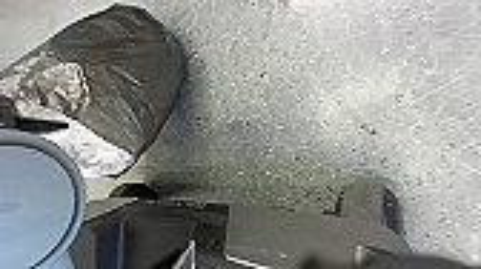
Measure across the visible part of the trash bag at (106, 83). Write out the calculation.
Real size ≈ 23.3 cm
Edges: (58, 35), (155, 133)
Size in the image = sqrt((155 - 58)^2 + (133 - 35)^2) = 138 px
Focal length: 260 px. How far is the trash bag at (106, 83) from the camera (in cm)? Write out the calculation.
Depth = focal length * real size / size in the image = 260 * 23.3 / 138 = 43.9 cm
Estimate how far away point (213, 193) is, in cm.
62.4
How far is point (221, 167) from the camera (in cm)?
60.1
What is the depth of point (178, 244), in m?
0.38
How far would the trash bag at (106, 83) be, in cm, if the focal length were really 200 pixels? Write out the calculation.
Depth = focal length * real size / size in the image = 200 * 23.3 / 138 = 33.8 cm
